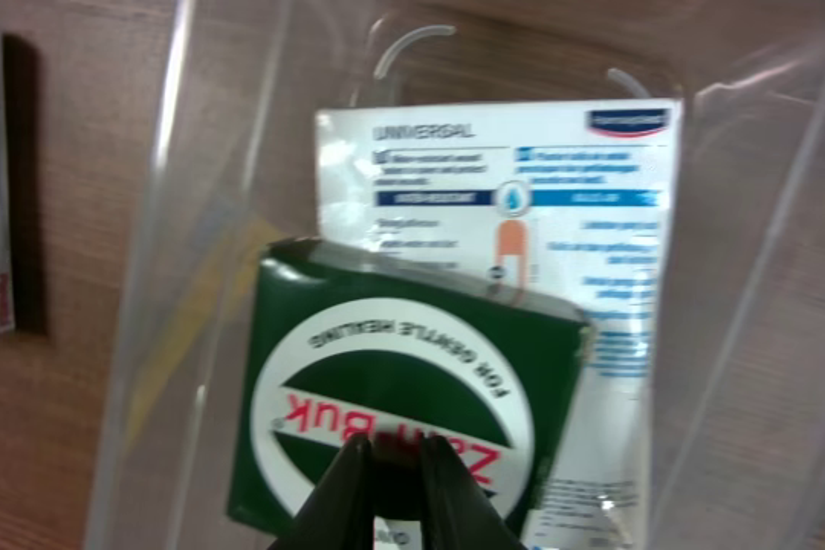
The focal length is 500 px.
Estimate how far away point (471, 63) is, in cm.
17.6
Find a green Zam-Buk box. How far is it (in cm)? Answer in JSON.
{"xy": [393, 356], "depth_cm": 9.6}
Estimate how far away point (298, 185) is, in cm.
19.0
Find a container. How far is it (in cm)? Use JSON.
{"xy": [776, 333], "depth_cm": 18.1}
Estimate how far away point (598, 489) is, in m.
0.114
